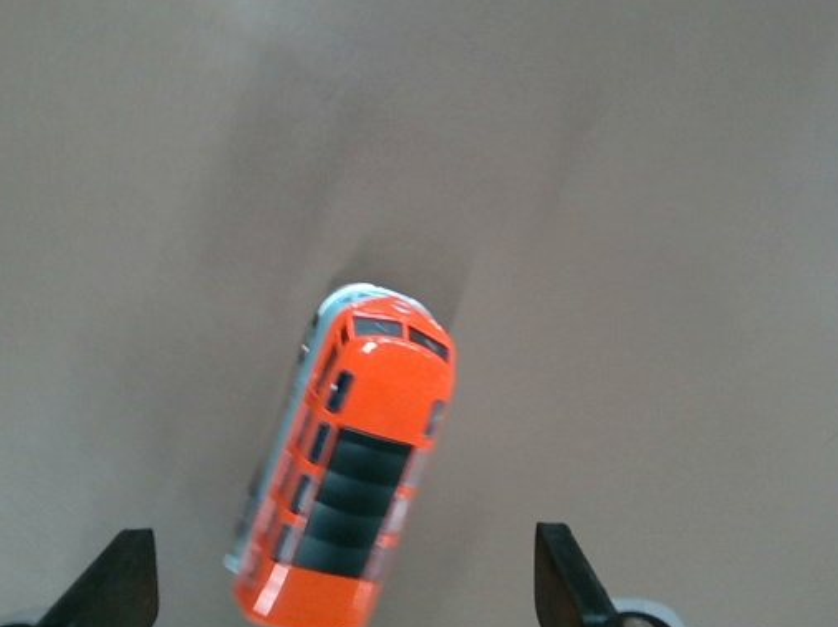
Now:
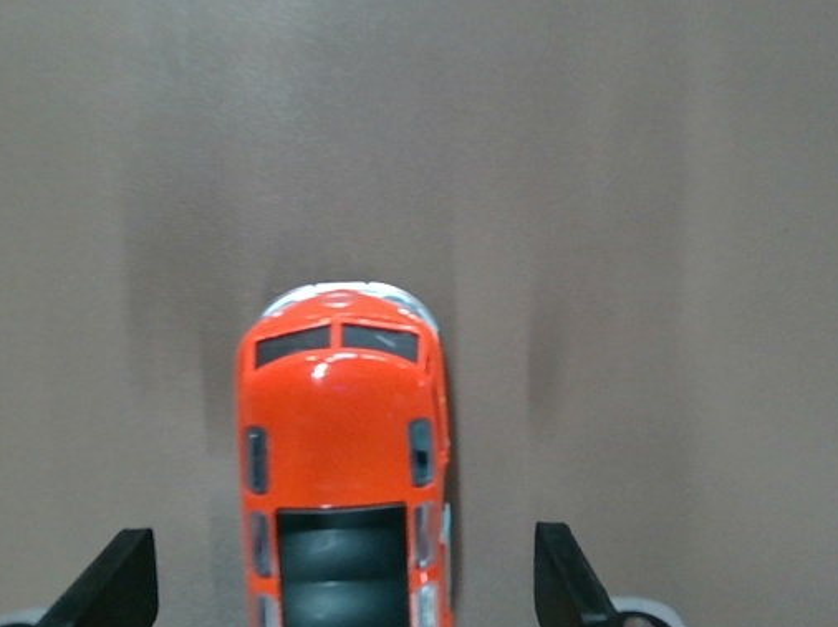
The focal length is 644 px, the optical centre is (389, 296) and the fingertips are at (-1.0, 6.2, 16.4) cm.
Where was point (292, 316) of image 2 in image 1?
[376, 307]
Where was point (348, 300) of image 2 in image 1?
[409, 309]
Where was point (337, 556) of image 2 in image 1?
[363, 464]
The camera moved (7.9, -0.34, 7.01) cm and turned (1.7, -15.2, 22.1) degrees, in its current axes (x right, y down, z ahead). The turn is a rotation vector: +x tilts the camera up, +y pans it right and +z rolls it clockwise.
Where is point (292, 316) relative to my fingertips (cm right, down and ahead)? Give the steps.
Match in image 1: (376, 307)
Lens distortion: small
Corrected for the turn = (376, 307) rotated by (-1.7, 15.2, -22.1) degrees = (555, 297)
Disparity in x = 555 − 292 = 263 px
Pixels from centre = 555 − 389 = 166 px
Depth = (focal length × move right − pixels from centre × move ahead) ÷ disparity = (644 × 7.9 − 166 × 7.01) ÷ 263 = (5087.6 − 1163.66) ÷ 263 = 3923.94 ÷ 263 = 14.9 cm
Right of the camera = (x − centre x) × depth ÷ focal length = (292 − 389) × 14.9 ÷ 644 = -2.2 cm
Down from the camera = (y − centre y) × depth ÷ focal length = (316 − 296) × 14.9 ÷ 644 = 0.5 cm
Offset = (right, down, depth) − fingertips = (-2.2, 0.5, 14.9) − (-1.0, 6.2, 16.4) = (-1.2, -5.7, -1.5) cm
Would closing now pinch that exact spot? no
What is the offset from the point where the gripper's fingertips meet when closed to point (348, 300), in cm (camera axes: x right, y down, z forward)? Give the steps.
Match in image 1: (409, 309)
Lens distortion: small
Corrected for the turn = (409, 309) rotated by (-1.7, 15.2, -22.1) degrees = (589, 286)
Disparity in x = 589 − 348 = 241 px
Pixels from centre = 589 − 389 = 200 px
Depth = (focal length × move right − pixels from centre × move ahead) ÷ disparity = (644 × 7.9 − 200 × 7.01) ÷ 241 = (5087.6 − 1402) ÷ 241 = 3685.6 ÷ 241 = 15.3 cm
Right of the camera = (x − centre x) × depth ÷ focal length = (348 − 389) × 15.3 ÷ 644 = -1.0 cm
Down from the camera = (y − centre y) × depth ÷ focal length = (300 − 296) × 15.3 ÷ 644 = 0.1 cm
Offset = (right, down, depth) − fingertips = (-1.0, 0.1, 15.3) − (-1.0, 6.2, 16.4) = (0.0, -6.1, -1.1) cm
Would closing now pinch that exact spot? no
